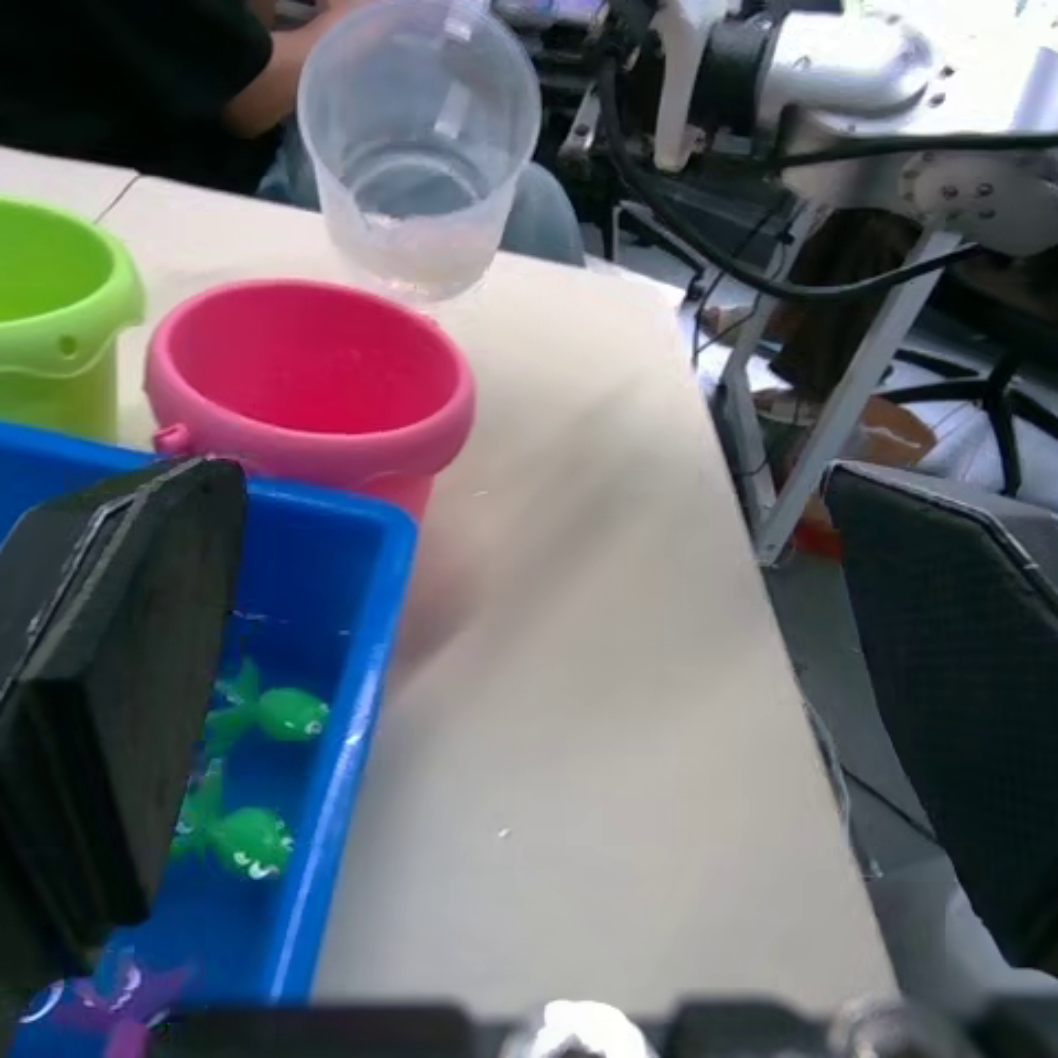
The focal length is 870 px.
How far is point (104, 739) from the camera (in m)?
0.061
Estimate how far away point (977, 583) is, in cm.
7.2
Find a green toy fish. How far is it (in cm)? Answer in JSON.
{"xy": [289, 715], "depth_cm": 27.1}
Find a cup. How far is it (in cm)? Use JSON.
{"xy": [430, 137], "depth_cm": 37.2}
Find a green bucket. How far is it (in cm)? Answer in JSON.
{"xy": [18, 325], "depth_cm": 28.0}
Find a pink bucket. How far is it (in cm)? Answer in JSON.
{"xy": [318, 384], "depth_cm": 35.6}
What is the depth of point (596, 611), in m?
0.379
